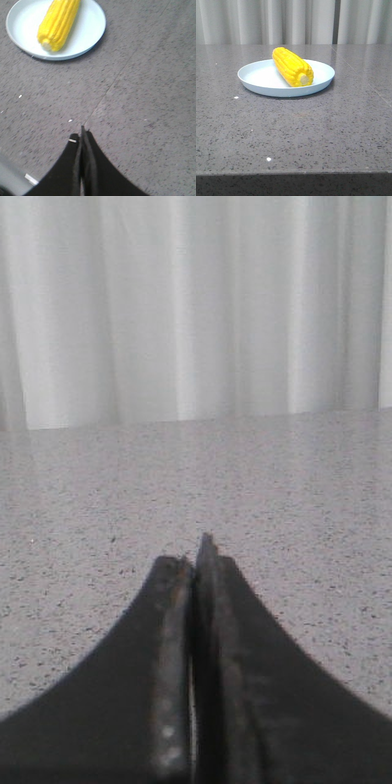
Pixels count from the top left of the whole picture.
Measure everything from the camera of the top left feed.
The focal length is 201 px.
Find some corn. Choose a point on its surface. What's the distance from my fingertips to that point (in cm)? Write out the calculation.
Where the fingertips would meet: at (83, 148), depth: about 11.7 cm
Corn: at (58, 24), depth: about 33.8 cm
Ahead = object depth - fingertip depth = 33.8 - 11.7 = 22.1 cm
Right of the fingertips: about -3.7 cm
Down from the fingertips: about -14.8 cm
Total distance = sqrt(ahead^2 + right^2 + down^2) = sqrt(22.1^2 + (-3.7)^2 + (-14.8)^2) = 26.9 cm
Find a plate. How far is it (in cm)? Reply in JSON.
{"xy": [90, 30], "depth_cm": 39.6}
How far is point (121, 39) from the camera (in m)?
0.39
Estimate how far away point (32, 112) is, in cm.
30.2
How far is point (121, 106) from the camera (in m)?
0.32
